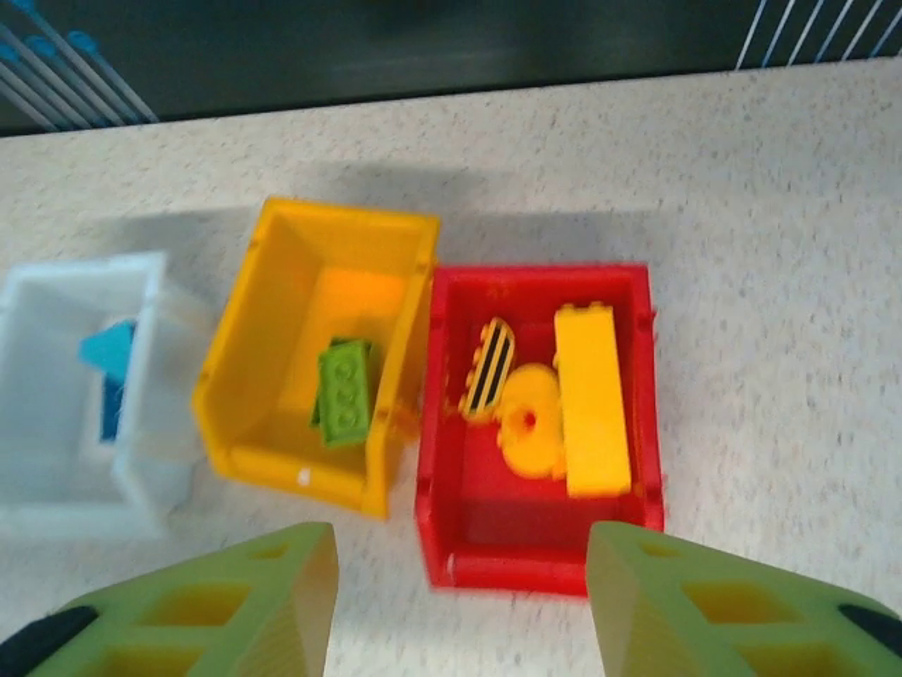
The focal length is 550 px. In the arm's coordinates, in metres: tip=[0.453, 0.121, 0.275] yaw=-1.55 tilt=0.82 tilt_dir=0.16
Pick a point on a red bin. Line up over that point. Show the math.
Red bin: at (522, 563)
Going straight down, the gripper lands at: (522, 547)
Offset right in the picture ≈ 0.000 m
Offset up in the picture ≈ -0.008 m
Picture right, in the arm's axes = (cos(yaw), sin(yaw)) = (cos(-1.55), sin(-1.55)) = (0.021, -1.000)
Picture up, in the arm's axes = (-sin(yaw), cos(yaw)) = (1.000, 0.021)
Move = offset right · picture right + offset up · picture up = 0.000 · (0.021, -1.000) + (-0.008) · (1.000, 0.021) = (-0.008, 0.000) m
Goal = tip + move = (0.453, 0.121) + (-0.008, 0.000) = (0.445, 0.121) m
Distance to move = √((-0.008)² + 0.000²) = 0.008 m
Lined up before moving (within 0.02 m)? 0.008 < 0.02, so yes
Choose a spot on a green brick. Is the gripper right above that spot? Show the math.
Green brick: at (346, 392)
Going straight down, the gripper lands at: (522, 547)
Offset right in the picture ≈ -0.107 m
Offset up in the picture ≈ 0.094 m
Picture right, in the arm's axes = (cos(yaw), sin(yaw)) = (cos(-1.55), sin(-1.55)) = (0.021, -1.000)
Picture up, in the arm's axes = (-sin(yaw), cos(yaw)) = (1.000, 0.021)
Move = offset right · picture right + offset up · picture up = -0.107 · (0.021, -1.000) + 0.094 · (1.000, 0.021) = (0.092, 0.109) m
Goal = tip + move = (0.453, 0.121) + (0.092, 0.109) = (0.545, 0.230) m
Distance to move = √(0.092² + 0.109²) = 0.143 m
Lined up (within 0.02 m)? 0.143 ≥ 0.02, so no
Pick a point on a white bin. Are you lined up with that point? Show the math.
White bin: at (71, 515)
Going straight down, the gripper lands at: (522, 547)
Offset right in the picture ≈ -0.285 m
Offset up in the picture ≈ 0.021 m
Picture right, in the arm's axes = (cos(yaw), sin(yaw)) = (cos(-1.55), sin(-1.55)) = (0.021, -1.000)
Picture up, in the arm's axes = (-sin(yaw), cos(yaw)) = (1.000, 0.021)
Move = offset right · picture right + offset up · picture up = -0.285 · (0.021, -1.000) + 0.021 · (1.000, 0.021) = (0.015, 0.285) m
Goal = tip + move = (0.453, 0.121) + (0.015, 0.285) = (0.468, 0.406) m
Distance to move = √(0.015² + 0.285²) = 0.285 m
Lined up (within 0.02 m)? 0.285 ≥ 0.02, so no
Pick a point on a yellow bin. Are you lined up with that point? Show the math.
Yellow bin: at (283, 473)
Going straight down, the gripper lands at: (522, 547)
Offset right in the picture ≈ -0.142 m
Offset up in the picture ≈ 0.044 m
Picture right, in the arm's axes = (cos(yaw), sin(yaw)) = (cos(-1.55), sin(-1.55)) = (0.021, -1.000)
Picture up, in the arm's axes = (-sin(yaw), cos(yaw)) = (1.000, 0.021)
Move = offset right · picture right + offset up · picture up = -0.142 · (0.021, -1.000) + 0.044 · (1.000, 0.021) = (0.041, 0.143) m
Goal = tip + move = (0.453, 0.121) + (0.041, 0.143) = (0.494, 0.264) m
Distance to move = √(0.041² + 0.143²) = 0.149 m
Lined up (within 0.02 m)? 0.149 ≥ 0.02, so no
